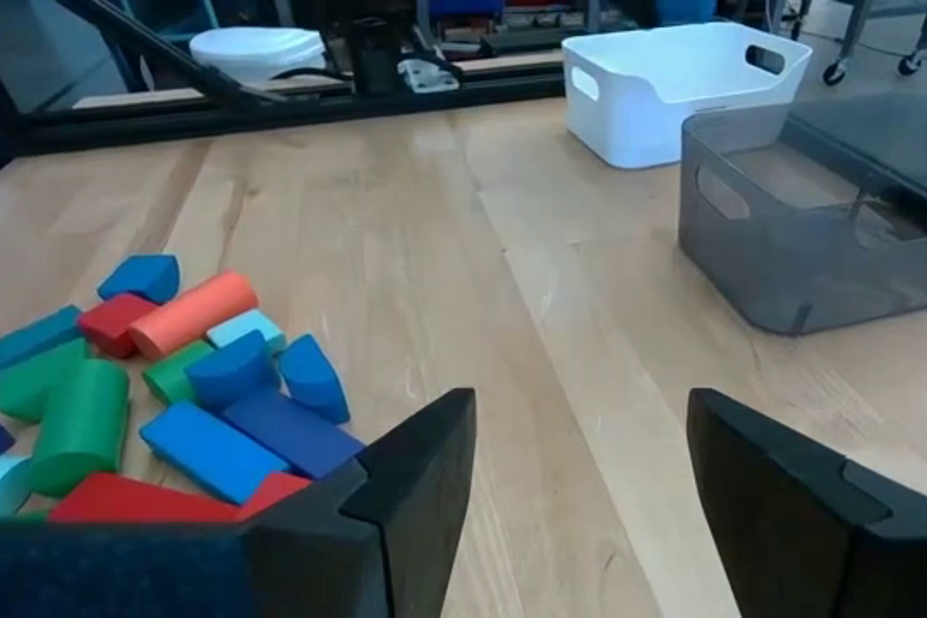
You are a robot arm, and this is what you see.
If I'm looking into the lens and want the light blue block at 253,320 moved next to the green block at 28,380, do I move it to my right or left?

right

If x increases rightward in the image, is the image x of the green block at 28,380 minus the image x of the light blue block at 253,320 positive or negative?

negative

